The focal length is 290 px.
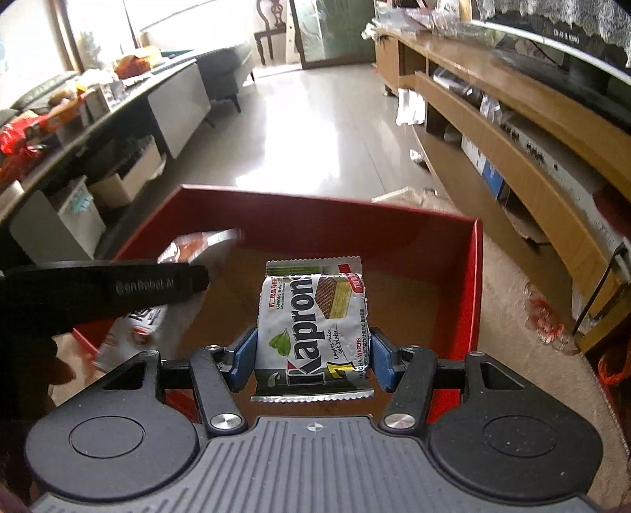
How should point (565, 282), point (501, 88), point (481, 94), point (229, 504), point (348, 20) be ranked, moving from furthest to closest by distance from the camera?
1. point (348, 20)
2. point (481, 94)
3. point (565, 282)
4. point (501, 88)
5. point (229, 504)

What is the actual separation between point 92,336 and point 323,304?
0.20m

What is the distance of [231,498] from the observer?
1.38 inches

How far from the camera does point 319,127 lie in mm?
1107

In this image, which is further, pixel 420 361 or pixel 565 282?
pixel 565 282

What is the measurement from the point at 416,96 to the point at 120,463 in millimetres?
966

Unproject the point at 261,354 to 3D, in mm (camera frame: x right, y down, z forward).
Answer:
(-23, 36, 118)

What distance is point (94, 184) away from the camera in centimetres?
61.9

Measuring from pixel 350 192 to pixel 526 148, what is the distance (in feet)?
1.70

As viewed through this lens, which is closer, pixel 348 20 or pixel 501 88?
pixel 501 88

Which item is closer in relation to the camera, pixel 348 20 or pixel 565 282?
pixel 565 282

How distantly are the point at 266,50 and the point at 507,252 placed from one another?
3.17 m

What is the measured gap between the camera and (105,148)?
64.9 cm

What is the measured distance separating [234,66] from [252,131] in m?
0.44

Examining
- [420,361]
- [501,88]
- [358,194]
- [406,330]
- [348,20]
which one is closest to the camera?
[420,361]

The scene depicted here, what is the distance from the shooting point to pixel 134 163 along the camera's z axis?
0.70 m

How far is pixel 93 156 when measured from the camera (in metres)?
0.61

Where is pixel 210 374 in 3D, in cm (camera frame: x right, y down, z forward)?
(-3.0, 3.0, 7.6)

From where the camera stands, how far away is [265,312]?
0.13 meters

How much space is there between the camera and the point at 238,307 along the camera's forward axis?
0.796ft

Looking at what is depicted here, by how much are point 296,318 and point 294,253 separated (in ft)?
0.47

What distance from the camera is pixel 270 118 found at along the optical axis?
1.27 meters

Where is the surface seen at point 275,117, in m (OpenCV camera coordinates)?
(-0.191, -0.707, 1.263)
